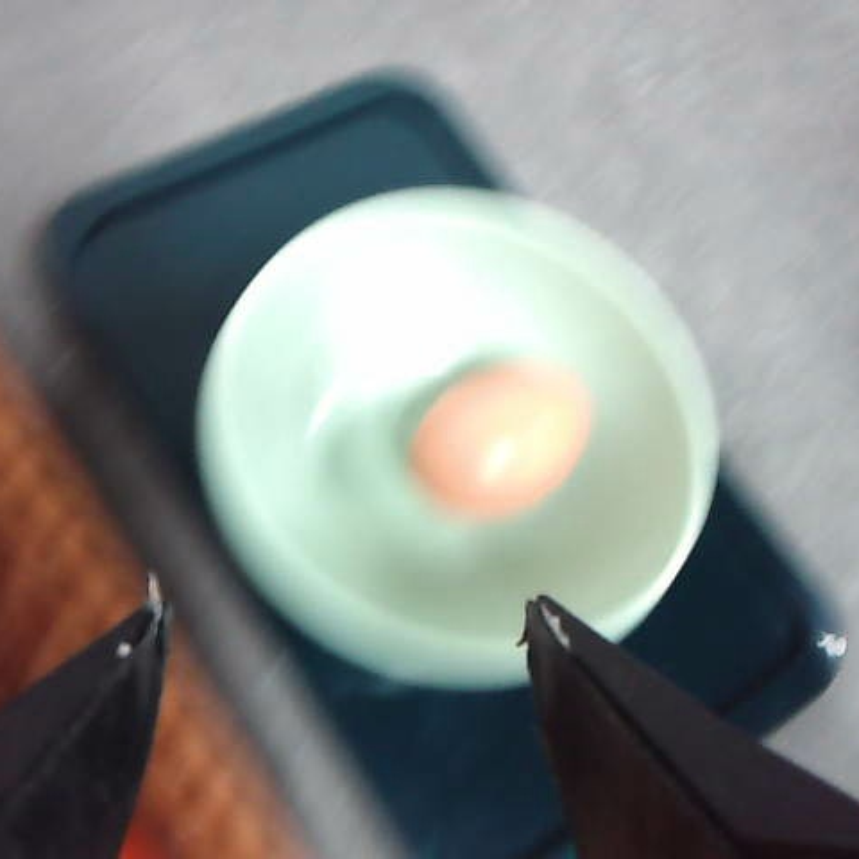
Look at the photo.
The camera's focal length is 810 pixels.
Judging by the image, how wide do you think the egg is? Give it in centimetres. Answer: 6.1 cm
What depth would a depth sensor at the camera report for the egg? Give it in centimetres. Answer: 26.3 cm
